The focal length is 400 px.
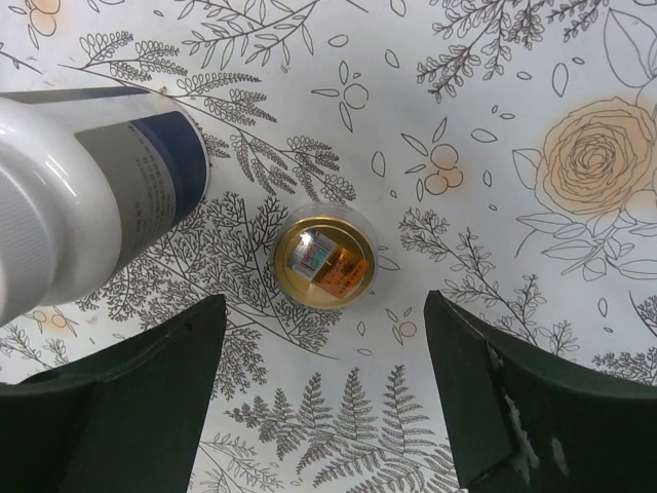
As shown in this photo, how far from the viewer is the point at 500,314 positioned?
0.162m

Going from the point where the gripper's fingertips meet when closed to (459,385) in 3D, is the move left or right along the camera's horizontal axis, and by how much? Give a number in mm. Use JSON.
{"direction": "right", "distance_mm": 38}

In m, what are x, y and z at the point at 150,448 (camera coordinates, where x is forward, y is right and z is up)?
(0.086, -0.039, -0.043)

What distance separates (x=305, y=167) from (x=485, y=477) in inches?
4.23

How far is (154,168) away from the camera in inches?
4.23

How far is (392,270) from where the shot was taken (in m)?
0.159

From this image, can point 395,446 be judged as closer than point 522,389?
No

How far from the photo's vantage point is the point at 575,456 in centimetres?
6.1

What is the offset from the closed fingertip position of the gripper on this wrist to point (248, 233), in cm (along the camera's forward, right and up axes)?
(0.8, -3.0, 2.6)

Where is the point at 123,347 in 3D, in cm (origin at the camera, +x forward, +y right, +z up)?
(9.2, -4.7, -2.2)

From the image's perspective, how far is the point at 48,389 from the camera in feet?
0.201

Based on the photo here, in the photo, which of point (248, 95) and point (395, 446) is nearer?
point (248, 95)

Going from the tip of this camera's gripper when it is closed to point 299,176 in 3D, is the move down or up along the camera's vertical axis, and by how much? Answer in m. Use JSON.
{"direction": "up", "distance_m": 0.046}

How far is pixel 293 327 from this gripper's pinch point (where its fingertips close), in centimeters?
3.1

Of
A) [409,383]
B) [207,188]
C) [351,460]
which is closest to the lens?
[207,188]

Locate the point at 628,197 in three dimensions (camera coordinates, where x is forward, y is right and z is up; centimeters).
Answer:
(13.9, 10.5, 1.9)

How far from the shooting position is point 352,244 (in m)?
0.140

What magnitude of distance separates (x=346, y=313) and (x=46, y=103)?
12.1cm

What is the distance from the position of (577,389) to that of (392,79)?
0.343 feet

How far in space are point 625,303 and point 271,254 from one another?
140 mm

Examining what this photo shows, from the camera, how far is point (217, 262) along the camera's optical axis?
6.45 inches

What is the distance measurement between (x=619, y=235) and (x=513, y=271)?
0.038 meters

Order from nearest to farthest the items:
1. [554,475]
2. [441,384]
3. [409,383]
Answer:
[554,475] < [441,384] < [409,383]

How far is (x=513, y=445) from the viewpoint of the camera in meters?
0.079

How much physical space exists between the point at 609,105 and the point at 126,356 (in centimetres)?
15.7

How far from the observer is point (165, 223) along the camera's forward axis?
4.69 inches

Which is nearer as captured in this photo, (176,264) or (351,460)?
(176,264)
